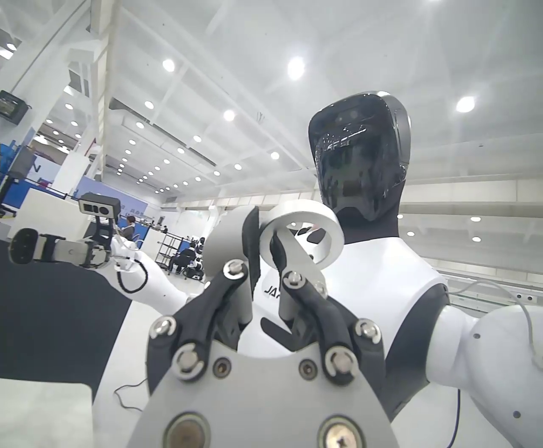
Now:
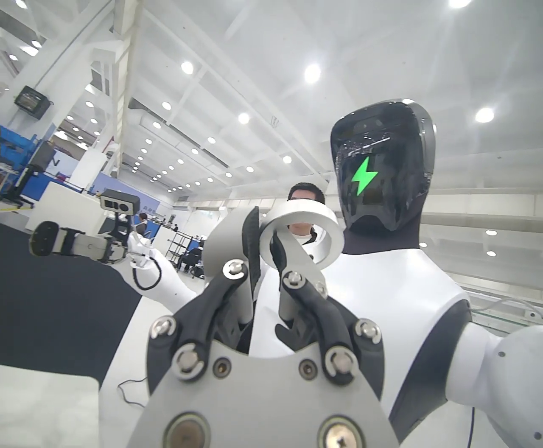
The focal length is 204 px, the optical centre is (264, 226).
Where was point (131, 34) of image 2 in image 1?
[109, 33]
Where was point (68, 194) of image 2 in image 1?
[50, 200]
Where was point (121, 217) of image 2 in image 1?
[102, 220]
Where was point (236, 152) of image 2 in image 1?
[223, 150]
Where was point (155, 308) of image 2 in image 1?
[145, 311]
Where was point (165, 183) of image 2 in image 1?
[151, 185]
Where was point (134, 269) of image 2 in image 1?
[118, 272]
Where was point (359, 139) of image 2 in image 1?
[337, 132]
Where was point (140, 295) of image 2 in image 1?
[129, 299]
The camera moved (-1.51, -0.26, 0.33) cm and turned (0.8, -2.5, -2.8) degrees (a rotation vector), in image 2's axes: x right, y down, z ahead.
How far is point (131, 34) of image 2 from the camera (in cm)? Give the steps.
In image 1: (109, 33)
Lens distortion: too large to triangulate
Depth by eye ≈ 455.3 cm
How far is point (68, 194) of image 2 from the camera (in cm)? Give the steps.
In image 1: (50, 200)
Lens distortion: too large to triangulate
Depth by eye ≈ 91.4 cm
